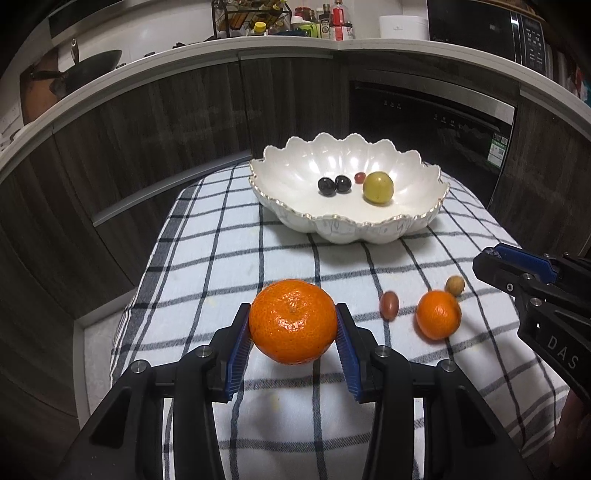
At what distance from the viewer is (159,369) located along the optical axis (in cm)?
6.6

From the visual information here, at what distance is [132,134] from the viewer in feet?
1.490

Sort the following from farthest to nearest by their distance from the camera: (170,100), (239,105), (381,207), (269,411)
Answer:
(239,105) > (170,100) > (381,207) > (269,411)

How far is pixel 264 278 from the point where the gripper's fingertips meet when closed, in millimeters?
116

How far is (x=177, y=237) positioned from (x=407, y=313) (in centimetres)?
30.6

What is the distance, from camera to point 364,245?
27.1 cm

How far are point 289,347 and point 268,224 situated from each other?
232mm

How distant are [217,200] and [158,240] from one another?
12.5 centimetres

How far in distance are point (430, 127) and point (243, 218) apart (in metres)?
0.600

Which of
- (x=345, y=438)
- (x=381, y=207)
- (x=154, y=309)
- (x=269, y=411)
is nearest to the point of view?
(x=345, y=438)

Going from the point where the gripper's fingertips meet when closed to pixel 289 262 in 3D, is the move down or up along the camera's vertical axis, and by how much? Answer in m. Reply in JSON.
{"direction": "up", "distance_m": 0.022}

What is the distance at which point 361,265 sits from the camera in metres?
0.248

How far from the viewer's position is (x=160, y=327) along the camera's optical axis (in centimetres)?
19.7

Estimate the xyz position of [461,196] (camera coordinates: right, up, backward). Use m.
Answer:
(0.326, 0.106, -0.339)

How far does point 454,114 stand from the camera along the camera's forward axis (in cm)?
41.1

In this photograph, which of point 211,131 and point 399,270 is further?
point 211,131

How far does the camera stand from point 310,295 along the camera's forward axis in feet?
0.348

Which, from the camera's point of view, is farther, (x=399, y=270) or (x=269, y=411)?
(x=399, y=270)

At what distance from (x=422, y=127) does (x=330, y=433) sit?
2.431 ft

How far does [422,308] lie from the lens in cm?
16.9

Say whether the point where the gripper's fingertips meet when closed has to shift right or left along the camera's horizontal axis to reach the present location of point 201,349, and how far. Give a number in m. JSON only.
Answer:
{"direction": "left", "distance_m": 0.034}

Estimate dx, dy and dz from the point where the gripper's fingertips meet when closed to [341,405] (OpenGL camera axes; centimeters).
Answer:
(3.7, -8.2, -1.0)

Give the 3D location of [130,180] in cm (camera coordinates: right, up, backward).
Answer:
(-48.7, 21.2, -52.9)

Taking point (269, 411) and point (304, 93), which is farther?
point (304, 93)

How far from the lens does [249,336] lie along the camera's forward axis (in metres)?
0.105

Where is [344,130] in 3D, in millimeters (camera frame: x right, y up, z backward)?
(210, 495, -816)

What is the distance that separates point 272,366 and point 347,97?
90.4 cm
